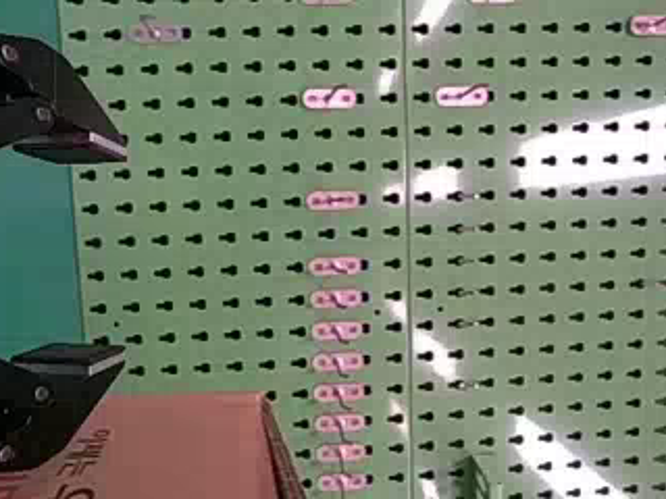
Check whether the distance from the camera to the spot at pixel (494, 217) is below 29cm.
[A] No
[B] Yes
[A] No
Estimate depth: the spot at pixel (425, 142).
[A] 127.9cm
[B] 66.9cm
[B] 66.9cm
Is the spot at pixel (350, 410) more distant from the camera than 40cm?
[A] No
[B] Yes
[B] Yes
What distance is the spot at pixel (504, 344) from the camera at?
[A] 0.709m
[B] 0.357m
[A] 0.709m
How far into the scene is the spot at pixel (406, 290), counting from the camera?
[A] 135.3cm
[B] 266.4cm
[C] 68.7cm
[C] 68.7cm
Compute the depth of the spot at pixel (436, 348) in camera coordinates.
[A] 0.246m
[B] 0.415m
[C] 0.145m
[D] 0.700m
[D] 0.700m
